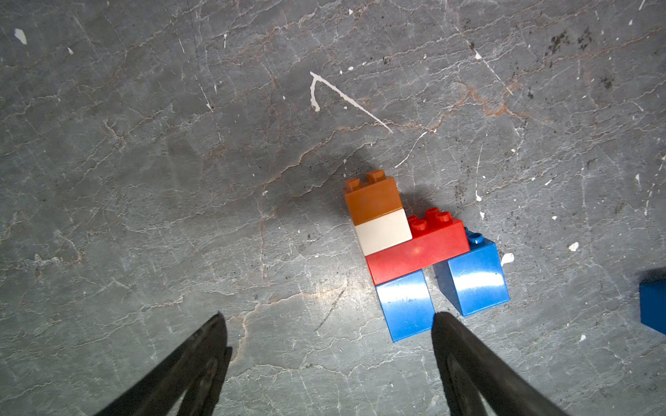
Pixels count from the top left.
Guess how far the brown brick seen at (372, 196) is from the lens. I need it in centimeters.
Roughly 13.9 centimeters

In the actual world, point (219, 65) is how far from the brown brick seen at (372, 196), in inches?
Roughly 5.3 inches

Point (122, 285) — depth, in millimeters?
Roughly 177 millimeters

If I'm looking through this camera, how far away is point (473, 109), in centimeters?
Roughly 16.4 centimeters

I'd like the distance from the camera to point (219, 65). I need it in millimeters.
Roughly 161 millimeters

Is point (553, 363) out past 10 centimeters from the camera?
Yes

